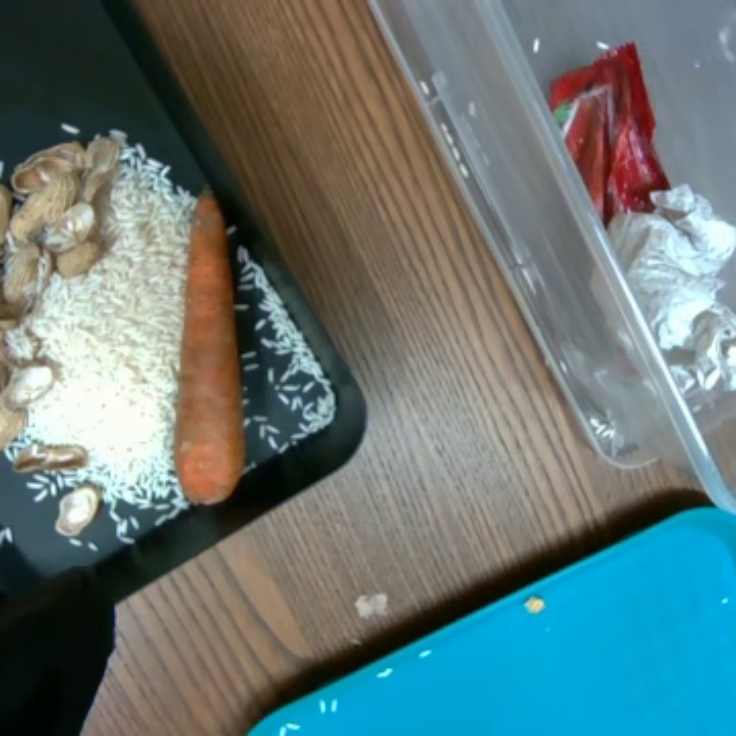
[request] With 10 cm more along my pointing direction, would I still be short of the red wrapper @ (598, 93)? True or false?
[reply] true
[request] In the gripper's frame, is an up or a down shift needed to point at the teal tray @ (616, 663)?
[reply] In the end effector's frame, the vertical direction toward the teal tray @ (616, 663) is down.
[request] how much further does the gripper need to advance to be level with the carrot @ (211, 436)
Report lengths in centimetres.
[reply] The gripper's remaining advance to be level with the carrot @ (211, 436) is 15.4 cm.
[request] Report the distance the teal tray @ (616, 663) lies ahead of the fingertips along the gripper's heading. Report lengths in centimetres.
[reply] For the fingertips to be even with the teal tray @ (616, 663), the arm must advance 17.9 cm.
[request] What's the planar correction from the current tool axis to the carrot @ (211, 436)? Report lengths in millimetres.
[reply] Aligning the claw with the carrot @ (211, 436) in the tool frame takes 87 mm left and 67 mm down.
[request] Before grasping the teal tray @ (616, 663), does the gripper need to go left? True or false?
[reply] false
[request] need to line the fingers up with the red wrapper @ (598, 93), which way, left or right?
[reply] Relative to the end effector, the red wrapper @ (598, 93) falls on the right.
